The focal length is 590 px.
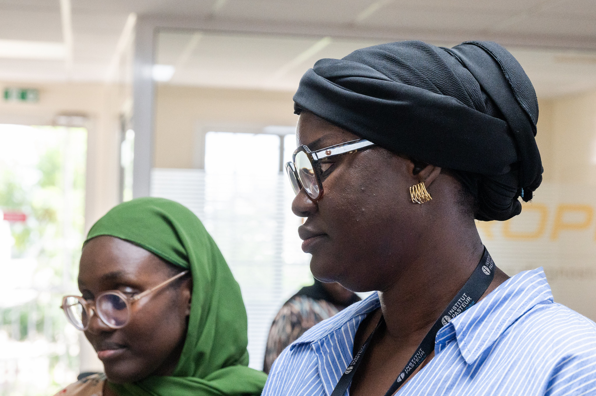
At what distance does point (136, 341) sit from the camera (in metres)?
1.31

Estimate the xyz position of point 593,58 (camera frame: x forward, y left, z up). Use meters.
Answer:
(4.19, -2.09, 0.99)

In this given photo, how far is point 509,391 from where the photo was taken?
0.74 metres

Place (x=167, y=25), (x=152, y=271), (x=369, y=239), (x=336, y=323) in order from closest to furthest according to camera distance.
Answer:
(x=369, y=239) → (x=336, y=323) → (x=152, y=271) → (x=167, y=25)

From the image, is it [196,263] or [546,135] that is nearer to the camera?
[196,263]

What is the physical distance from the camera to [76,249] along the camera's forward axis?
21.0 feet

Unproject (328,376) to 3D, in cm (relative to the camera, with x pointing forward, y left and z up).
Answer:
(102, -5, -31)

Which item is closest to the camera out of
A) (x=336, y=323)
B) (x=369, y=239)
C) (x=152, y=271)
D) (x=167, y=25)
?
(x=369, y=239)

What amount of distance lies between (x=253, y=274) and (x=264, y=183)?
0.62m

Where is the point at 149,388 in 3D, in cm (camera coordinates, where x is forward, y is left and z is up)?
(139, 35, -45)

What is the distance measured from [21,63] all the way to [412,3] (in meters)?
3.79

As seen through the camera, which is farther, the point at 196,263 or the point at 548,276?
the point at 548,276

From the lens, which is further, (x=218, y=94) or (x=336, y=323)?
(x=218, y=94)

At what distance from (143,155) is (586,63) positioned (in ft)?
10.3

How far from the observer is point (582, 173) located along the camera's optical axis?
4148 mm

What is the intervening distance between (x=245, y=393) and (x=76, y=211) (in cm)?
557

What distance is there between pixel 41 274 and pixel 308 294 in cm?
475

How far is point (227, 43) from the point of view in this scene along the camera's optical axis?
12.7ft

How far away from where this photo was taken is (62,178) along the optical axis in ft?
21.3

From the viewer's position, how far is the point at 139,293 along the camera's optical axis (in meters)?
1.33

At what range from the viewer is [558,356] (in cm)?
73

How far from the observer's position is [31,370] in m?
6.16

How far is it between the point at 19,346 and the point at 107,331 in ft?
18.3
